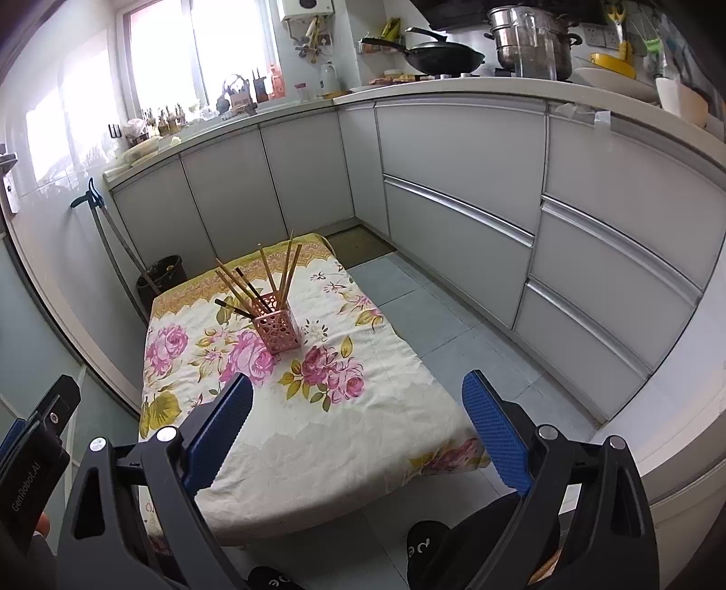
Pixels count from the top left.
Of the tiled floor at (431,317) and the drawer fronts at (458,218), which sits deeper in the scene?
The tiled floor is more distant.
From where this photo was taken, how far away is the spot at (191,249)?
About 49.0in.
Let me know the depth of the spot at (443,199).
Around 32.9in.
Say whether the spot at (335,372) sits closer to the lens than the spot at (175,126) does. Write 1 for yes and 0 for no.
1
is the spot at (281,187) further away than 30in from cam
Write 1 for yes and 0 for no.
1
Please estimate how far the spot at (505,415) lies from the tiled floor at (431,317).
About 37.0in apart.
